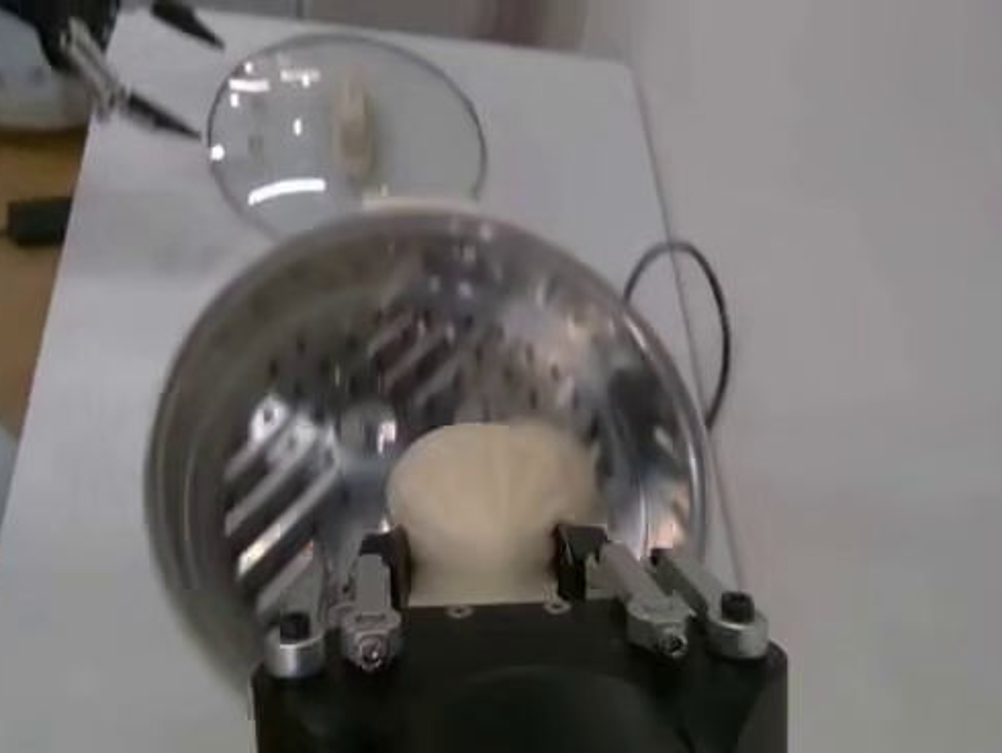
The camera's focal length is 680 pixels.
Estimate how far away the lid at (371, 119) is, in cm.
71.3
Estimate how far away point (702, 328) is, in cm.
66.0
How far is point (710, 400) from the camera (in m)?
0.641
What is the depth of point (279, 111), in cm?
68.9
